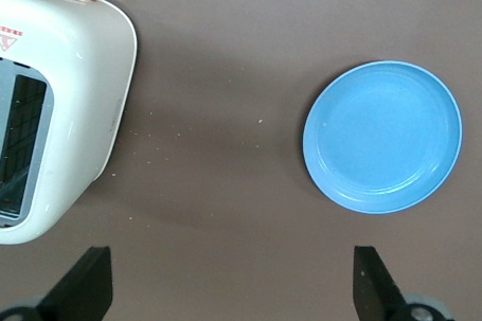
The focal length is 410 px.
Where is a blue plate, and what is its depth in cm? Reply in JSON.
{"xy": [381, 131], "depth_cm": 52.2}
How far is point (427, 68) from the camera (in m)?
0.514
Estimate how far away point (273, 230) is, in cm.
55.3
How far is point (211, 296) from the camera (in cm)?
57.2
